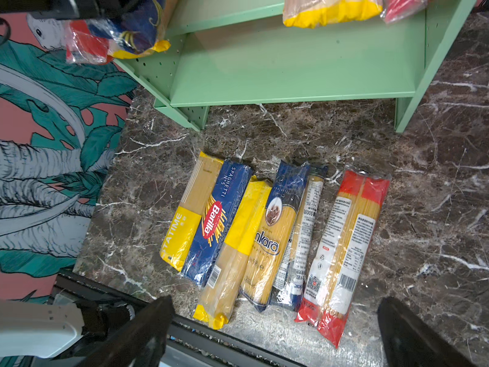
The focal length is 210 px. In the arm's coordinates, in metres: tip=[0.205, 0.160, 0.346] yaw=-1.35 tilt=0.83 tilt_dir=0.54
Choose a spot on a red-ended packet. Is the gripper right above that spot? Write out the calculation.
Red-ended packet: at (336, 265)
Where the gripper would land: (327, 273)
Error right in the picture ≈ 0.018 m
Error up in the picture ≈ 0.012 m
Picture right, in the arm's axes = (cos(yaw), sin(yaw)) = (cos(-1.35), sin(-1.35)) = (0.219, -0.976)
Picture up, in the arm's axes = (-sin(yaw), cos(yaw)) = (0.976, 0.219)
Move = error right · picture right + error up · picture up = 0.018 · (0.219, -0.976) + 0.012 · (0.976, 0.219) = (0.016, -0.015) m
Goal = tip + move = (0.205, 0.160) + (0.016, -0.015) = (0.221, 0.145) m
Length of the move = √(0.016² + (-0.015)²) = 0.022 m
Lined up (within 0.02 m)? 0.022 ≥ 0.02, so no
